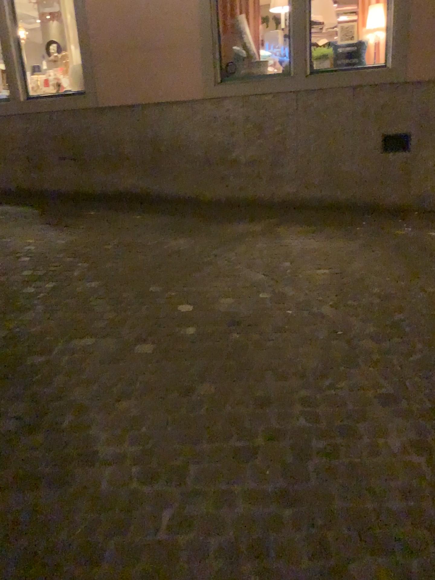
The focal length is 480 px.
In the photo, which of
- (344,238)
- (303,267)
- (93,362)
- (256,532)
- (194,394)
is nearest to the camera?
(256,532)

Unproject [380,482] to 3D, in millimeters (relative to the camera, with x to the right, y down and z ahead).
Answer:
(577, 700, 1692)

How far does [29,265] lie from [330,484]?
2986mm

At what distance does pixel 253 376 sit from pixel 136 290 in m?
1.35

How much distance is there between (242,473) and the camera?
1.74m

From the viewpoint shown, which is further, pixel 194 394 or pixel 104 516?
pixel 194 394

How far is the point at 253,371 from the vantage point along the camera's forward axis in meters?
2.38

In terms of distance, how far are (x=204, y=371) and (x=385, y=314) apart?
1253mm

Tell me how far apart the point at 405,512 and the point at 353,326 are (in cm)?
136

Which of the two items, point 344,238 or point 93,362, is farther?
point 344,238

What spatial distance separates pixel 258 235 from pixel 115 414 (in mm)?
2888

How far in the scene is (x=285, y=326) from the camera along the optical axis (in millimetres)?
2844

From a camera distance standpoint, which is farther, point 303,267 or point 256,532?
point 303,267

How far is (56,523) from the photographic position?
1553 mm

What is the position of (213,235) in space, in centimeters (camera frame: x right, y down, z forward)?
(-3, -47, 466)

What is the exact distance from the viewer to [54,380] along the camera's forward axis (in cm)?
234

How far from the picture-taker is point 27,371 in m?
2.42

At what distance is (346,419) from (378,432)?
0.14 m

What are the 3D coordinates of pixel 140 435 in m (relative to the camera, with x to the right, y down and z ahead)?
(-0.31, 0.61, 1.95)

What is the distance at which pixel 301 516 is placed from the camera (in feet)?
5.14

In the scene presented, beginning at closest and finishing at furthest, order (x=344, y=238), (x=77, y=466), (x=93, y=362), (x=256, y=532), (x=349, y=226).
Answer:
(x=256, y=532)
(x=77, y=466)
(x=93, y=362)
(x=344, y=238)
(x=349, y=226)

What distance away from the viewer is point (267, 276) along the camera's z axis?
143 inches

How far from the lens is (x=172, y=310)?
307 centimetres
